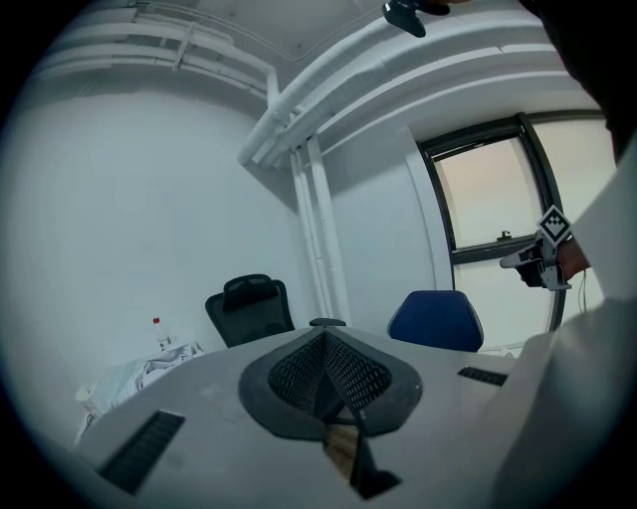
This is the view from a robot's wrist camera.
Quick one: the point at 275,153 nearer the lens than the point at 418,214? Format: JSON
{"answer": false}
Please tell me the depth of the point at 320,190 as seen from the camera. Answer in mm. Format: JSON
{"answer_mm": 912}
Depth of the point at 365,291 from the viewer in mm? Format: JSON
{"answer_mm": 1035}
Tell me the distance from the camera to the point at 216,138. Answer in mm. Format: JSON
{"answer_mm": 828}
